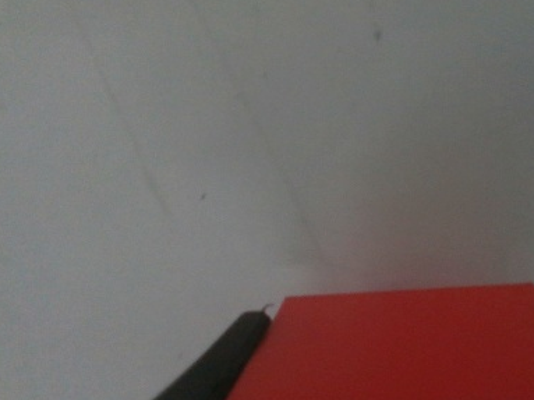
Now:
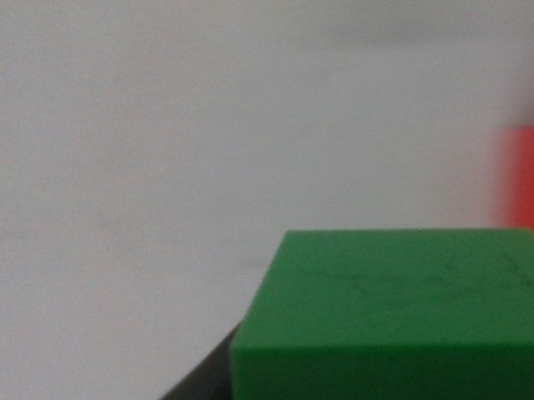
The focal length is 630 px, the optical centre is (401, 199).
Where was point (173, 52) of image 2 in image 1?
out of view
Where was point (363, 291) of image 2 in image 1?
moved
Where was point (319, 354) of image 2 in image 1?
moved
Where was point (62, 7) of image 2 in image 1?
out of view
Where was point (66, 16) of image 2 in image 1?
out of view
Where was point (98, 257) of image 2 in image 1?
out of view
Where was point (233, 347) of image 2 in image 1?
on the gripper
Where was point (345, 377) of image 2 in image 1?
moved
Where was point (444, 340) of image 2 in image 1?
moved
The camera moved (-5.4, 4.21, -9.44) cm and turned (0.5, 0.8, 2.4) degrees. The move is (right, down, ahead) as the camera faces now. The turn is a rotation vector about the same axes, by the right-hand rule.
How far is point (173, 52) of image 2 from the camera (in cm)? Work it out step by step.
Same point in image 1: out of view, so can't triangulate
Estimated depth ≈ 22.2 cm
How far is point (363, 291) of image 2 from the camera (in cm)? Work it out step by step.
Same point in image 1: it moved, so can't triangulate
Estimated depth ≈ 11.2 cm
